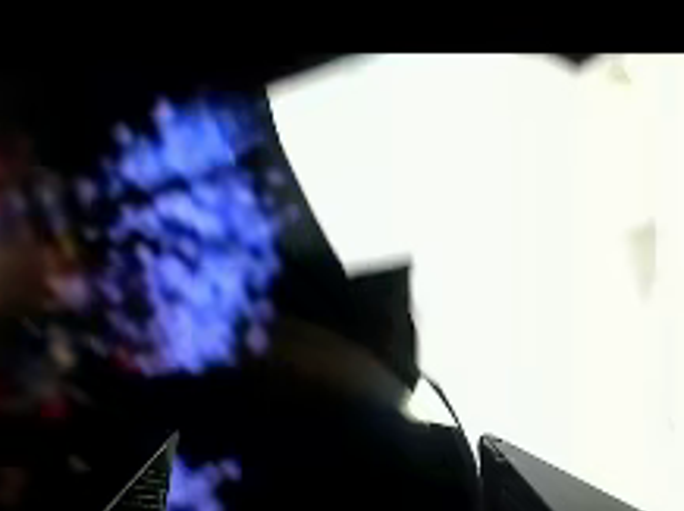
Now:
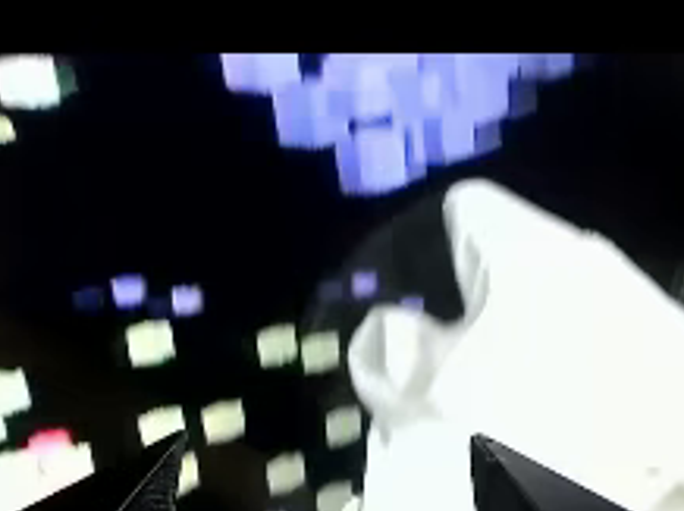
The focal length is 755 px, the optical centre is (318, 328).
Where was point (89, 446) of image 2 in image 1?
out of view
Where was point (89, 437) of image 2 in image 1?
out of view
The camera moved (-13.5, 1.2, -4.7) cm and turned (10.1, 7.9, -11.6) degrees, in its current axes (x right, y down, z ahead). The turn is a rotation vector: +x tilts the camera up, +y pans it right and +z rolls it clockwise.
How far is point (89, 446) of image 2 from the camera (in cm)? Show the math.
Same point in image 1: out of view, so can't triangulate
Depth ~ 27.0 cm
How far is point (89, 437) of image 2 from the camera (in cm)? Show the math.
Same point in image 1: out of view, so can't triangulate
Depth ~ 26.9 cm
